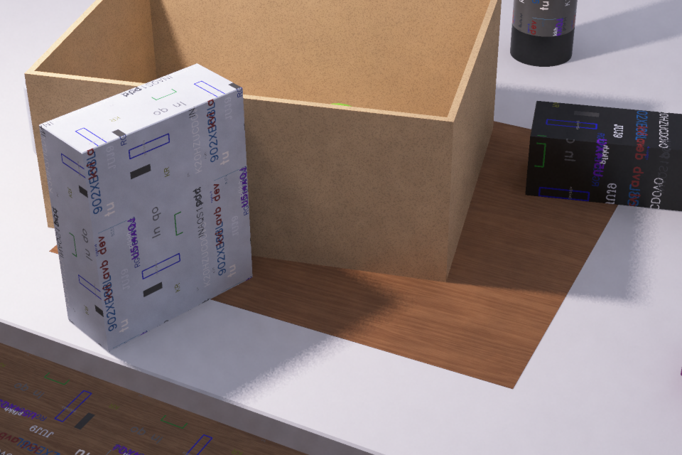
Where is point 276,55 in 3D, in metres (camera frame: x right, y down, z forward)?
(-0.072, -0.193, 1.477)

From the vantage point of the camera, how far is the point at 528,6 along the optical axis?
5.125 feet

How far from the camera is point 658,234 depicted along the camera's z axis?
1.291m

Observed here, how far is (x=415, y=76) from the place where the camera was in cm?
145.0

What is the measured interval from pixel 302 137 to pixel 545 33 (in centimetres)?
50.5

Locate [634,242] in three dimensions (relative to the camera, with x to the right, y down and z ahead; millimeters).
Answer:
(285, 14, 1281)

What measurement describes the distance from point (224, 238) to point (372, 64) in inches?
14.06

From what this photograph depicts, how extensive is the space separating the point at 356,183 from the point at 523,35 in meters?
0.484

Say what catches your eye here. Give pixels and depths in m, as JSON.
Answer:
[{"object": "box", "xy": [149, 202], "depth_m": 1.104}]

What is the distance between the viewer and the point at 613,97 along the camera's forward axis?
152.9cm

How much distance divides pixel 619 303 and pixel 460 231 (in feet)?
0.578

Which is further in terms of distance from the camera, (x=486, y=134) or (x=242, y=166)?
(x=486, y=134)

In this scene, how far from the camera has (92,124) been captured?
42.14 inches

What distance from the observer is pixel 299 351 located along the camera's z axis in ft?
3.752

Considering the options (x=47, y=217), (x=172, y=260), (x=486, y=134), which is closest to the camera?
(x=172, y=260)

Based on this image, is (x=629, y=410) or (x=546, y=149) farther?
(x=546, y=149)

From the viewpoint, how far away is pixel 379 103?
1479mm

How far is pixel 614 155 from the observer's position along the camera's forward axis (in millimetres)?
1306
